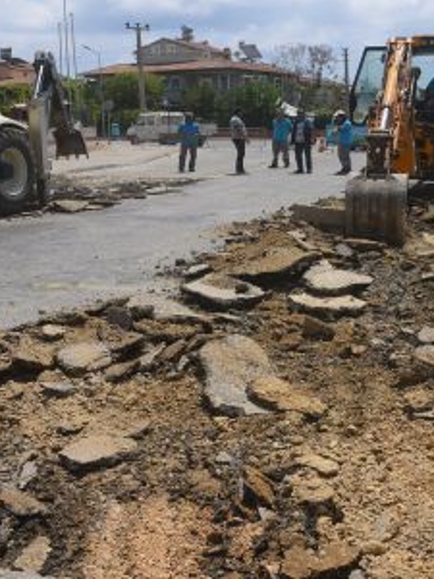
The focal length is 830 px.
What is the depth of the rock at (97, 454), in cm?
377.5
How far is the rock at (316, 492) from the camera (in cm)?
340.6
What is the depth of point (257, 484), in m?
3.433
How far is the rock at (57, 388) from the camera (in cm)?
455.9
